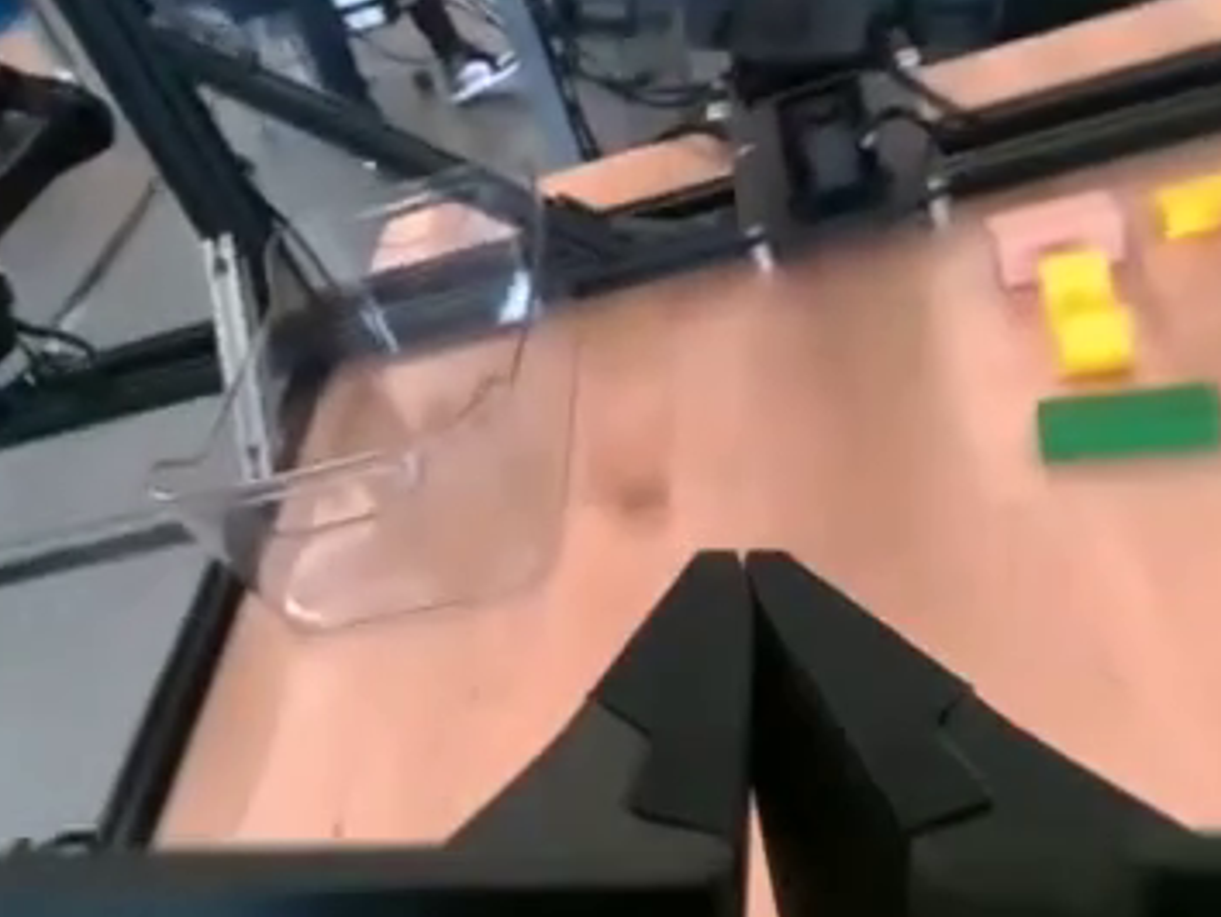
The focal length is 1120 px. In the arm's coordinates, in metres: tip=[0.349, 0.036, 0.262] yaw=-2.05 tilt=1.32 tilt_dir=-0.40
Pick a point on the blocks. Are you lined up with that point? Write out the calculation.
Blocks: at (1133, 425)
Where the gripper would land if lowered vertically: below the image
Offset right in the image: about 0.120 m
Offset up in the image: about 0.296 m
Image right, in the arm's axes = (cos(yaw), sin(yaw)) = (cos(-2.05), sin(-2.05)) = (-0.461, -0.887)
Image up, in the arm's axes = (-sin(yaw), cos(yaw)) = (0.887, -0.461)
Move = offset right * image right + offset up * image up = 0.120 * (-0.461, -0.887) + 0.296 * (0.887, -0.461) = (0.207, -0.243) m
Goal = tip + move = (0.349, 0.036) + (0.207, -0.243) = (0.556, -0.207) m
Distance to move = sqrt(0.207^2 + (-0.243)^2) = 0.319 m
Lined up (within 0.02 m)? 0.319 >= 0.02, so no
